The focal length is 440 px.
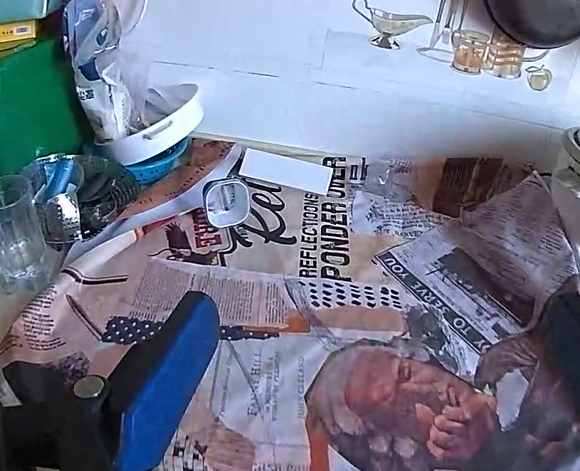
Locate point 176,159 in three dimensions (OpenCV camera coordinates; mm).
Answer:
(-204, -128, 754)

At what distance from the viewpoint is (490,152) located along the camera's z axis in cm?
72.9

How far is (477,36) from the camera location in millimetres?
611

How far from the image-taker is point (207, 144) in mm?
756

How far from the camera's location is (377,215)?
0.70m

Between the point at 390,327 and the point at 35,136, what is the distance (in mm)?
562

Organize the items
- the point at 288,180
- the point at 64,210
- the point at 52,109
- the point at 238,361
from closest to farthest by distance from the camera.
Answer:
the point at 238,361 < the point at 64,210 < the point at 52,109 < the point at 288,180

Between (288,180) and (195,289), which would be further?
(288,180)

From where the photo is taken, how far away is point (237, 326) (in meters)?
0.50

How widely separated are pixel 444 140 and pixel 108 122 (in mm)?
565

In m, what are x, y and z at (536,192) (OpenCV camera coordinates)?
(0.370, -0.059, 0.583)

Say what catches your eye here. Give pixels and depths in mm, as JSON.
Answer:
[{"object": "newspaper-print cloth", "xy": [325, 288], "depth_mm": 558}, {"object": "white card", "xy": [285, 172], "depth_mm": 742}, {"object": "small white scoop", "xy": [225, 203], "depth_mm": 645}, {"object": "green box", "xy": [15, 111], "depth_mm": 504}]

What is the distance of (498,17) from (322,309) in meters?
0.50

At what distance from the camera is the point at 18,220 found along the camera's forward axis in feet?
1.54

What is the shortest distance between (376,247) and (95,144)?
473 mm

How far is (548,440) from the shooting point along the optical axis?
371 mm

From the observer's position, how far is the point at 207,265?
0.57 metres

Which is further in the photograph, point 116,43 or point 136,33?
point 136,33
